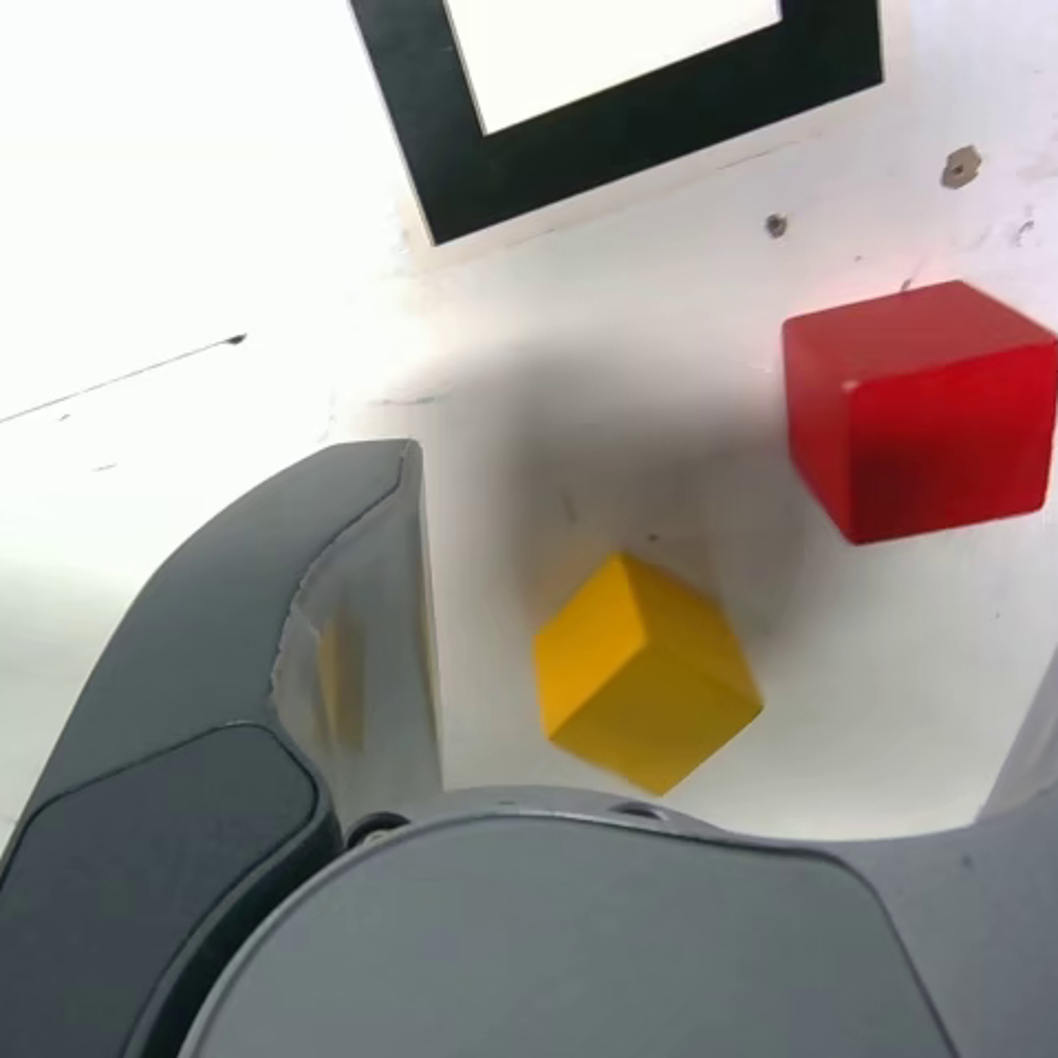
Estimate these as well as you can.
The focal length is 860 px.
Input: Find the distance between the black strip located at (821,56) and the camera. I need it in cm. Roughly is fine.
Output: 17
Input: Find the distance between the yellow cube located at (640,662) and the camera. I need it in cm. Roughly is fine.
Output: 21
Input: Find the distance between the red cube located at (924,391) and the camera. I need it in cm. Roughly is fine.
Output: 17
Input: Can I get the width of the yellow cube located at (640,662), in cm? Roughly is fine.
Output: 5
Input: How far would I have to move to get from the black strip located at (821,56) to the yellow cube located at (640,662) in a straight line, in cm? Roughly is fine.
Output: 14
